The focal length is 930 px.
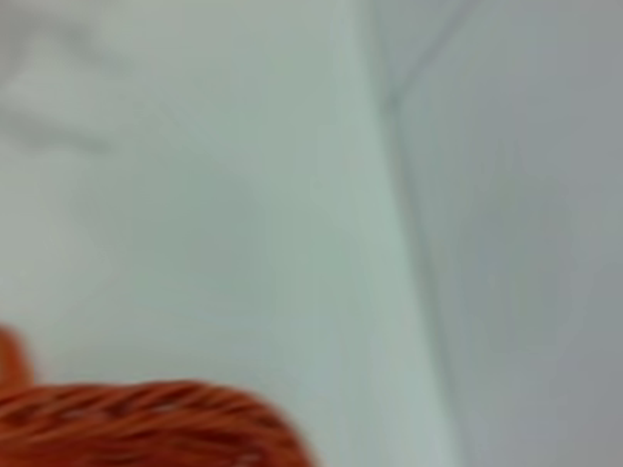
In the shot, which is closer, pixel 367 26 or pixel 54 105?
pixel 54 105

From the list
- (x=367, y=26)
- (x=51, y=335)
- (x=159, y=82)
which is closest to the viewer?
(x=51, y=335)

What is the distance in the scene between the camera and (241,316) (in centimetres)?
43.1

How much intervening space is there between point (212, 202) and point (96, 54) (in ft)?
0.33

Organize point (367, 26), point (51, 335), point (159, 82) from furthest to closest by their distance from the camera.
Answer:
point (367, 26), point (159, 82), point (51, 335)

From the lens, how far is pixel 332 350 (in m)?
0.44

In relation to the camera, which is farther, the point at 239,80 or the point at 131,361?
the point at 239,80

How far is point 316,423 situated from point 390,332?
0.07m

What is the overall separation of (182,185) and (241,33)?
0.461ft

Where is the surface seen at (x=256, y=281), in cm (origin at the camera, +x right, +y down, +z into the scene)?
(-2.6, 2.3, 44.7)

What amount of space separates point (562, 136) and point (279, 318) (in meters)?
0.16

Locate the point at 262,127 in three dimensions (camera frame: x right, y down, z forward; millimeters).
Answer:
(-27, -59, 518)

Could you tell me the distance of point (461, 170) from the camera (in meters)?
0.51

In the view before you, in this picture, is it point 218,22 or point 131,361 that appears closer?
point 131,361

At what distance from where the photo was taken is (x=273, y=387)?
41.7cm

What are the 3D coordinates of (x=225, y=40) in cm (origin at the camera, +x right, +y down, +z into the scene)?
(-5.0, -11.2, 55.0)

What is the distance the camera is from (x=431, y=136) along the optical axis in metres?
0.55

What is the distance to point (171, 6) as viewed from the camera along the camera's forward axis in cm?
54.6

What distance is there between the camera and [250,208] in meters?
0.47

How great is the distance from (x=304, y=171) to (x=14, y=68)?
15.5 centimetres

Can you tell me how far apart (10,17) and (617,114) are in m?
0.30

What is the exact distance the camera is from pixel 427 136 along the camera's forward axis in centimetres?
55.0

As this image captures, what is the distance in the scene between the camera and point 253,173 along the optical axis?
0.49 m
